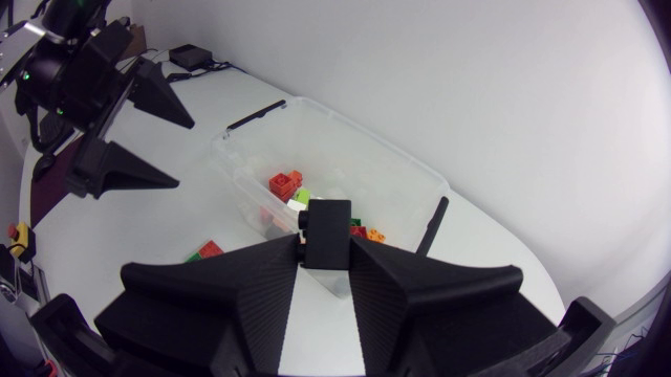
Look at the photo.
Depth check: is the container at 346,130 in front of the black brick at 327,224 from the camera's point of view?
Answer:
No.
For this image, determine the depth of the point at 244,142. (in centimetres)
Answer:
32.7 centimetres.
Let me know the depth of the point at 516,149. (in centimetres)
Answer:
40.9 centimetres.
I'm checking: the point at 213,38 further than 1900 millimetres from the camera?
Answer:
No.
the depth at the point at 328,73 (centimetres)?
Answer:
62.0 centimetres.
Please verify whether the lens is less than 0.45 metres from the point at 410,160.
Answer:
Yes.
